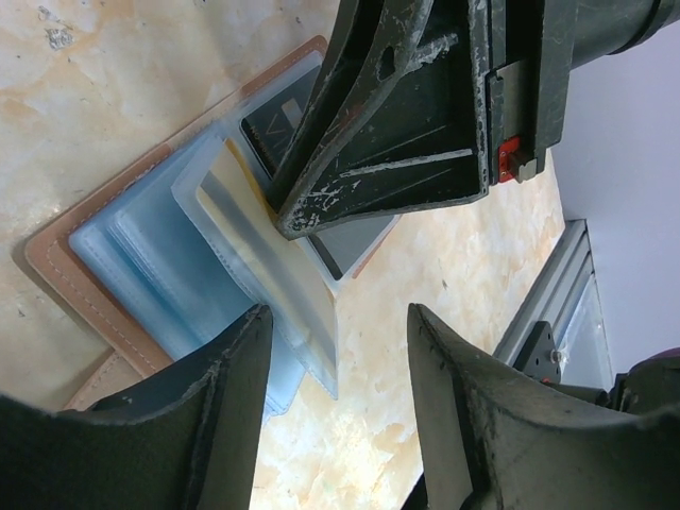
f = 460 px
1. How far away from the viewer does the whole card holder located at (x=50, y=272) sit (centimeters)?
Roughly 13.2 cm.
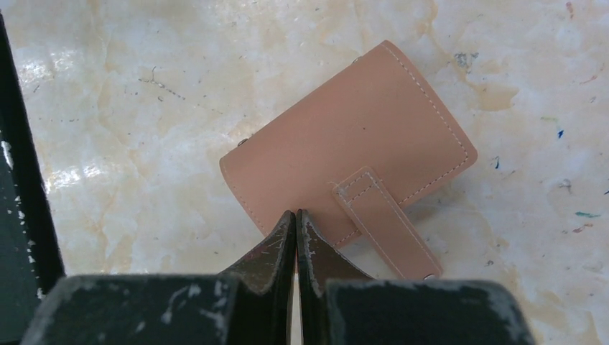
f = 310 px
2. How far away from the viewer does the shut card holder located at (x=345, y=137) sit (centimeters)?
Roughly 14.3 cm.
